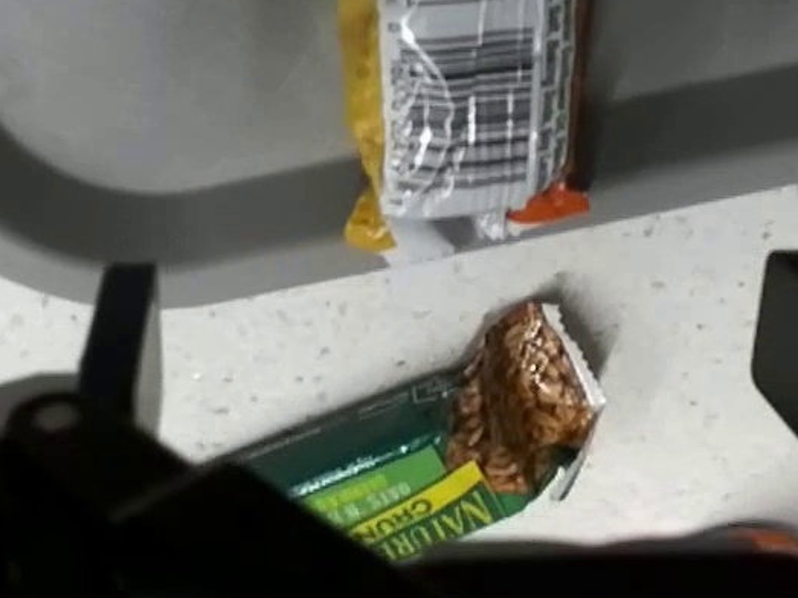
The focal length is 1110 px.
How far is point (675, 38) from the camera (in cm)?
22.8
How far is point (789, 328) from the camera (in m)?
0.148
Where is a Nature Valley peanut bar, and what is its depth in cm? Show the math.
Position in the image: (412, 467)
Edges: (399, 386), (475, 531)
Apparent span = sqrt((475 - 399)^2 + (531 - 386)^2) = 164 px
Real span: about 4.2 cm
Distance = focal length * real span / apparent span = 1110 * 4.2 / 164 = 28.4 cm
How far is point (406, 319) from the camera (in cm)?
26.9
